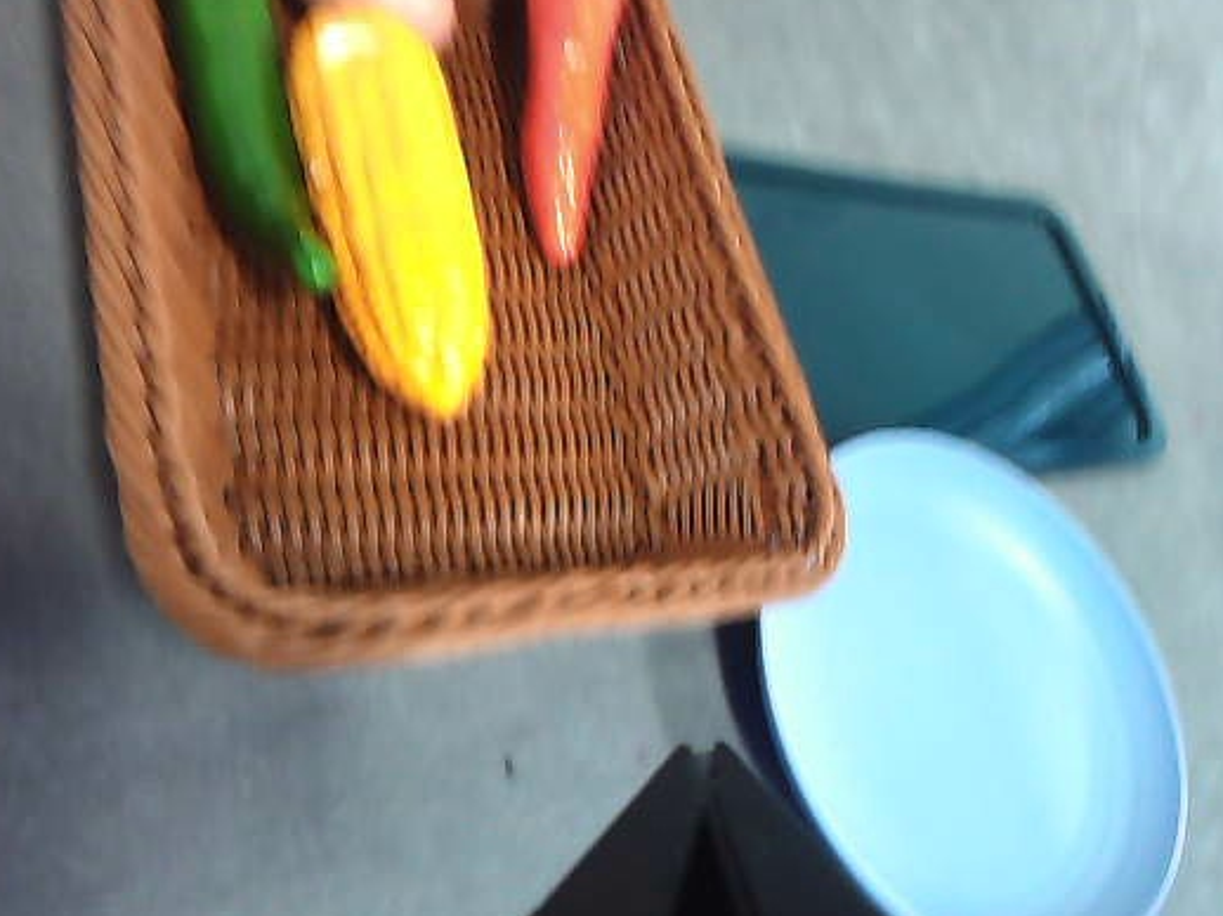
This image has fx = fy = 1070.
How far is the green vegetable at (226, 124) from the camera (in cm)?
30.3
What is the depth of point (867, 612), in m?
0.408
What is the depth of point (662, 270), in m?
0.373
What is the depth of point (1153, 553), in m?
0.524
